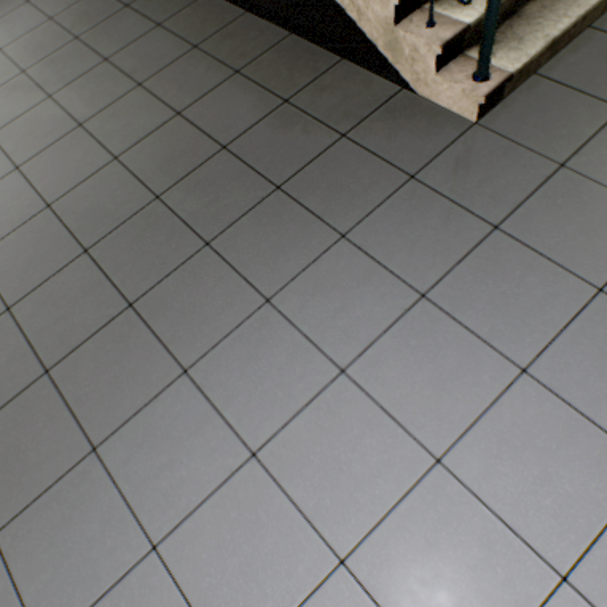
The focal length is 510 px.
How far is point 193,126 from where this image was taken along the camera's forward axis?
10.2 ft

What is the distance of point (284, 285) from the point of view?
2.44 metres

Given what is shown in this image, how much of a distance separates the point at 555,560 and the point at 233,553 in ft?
3.58

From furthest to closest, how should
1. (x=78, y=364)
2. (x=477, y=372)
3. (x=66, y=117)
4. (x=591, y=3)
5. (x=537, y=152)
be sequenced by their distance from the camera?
(x=66, y=117)
(x=591, y=3)
(x=537, y=152)
(x=78, y=364)
(x=477, y=372)

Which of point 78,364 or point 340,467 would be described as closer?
point 340,467

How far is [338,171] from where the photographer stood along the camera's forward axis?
2.75 m

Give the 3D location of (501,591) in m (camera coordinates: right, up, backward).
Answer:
(0.63, -0.93, -1.75)

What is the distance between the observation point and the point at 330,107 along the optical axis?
3004 mm

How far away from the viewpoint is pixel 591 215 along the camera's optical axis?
94.1 inches

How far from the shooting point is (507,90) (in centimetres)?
279

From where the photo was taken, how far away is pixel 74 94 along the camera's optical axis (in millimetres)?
3483

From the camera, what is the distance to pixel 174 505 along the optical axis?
2018mm

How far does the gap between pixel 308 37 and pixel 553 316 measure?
2.43 meters

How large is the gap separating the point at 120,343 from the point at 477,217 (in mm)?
1812

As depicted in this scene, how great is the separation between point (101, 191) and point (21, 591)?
204cm

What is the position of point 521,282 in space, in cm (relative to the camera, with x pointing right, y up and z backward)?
(94, 10, -228)

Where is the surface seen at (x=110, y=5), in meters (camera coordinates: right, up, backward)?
(-1.61, 2.49, -4.03)

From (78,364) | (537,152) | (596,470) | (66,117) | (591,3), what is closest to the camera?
(596,470)

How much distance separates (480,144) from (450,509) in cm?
180

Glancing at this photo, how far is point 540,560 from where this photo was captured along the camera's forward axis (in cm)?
178

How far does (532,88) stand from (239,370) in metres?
2.21

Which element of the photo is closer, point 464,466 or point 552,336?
point 464,466

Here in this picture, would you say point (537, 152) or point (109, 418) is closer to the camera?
point (109, 418)
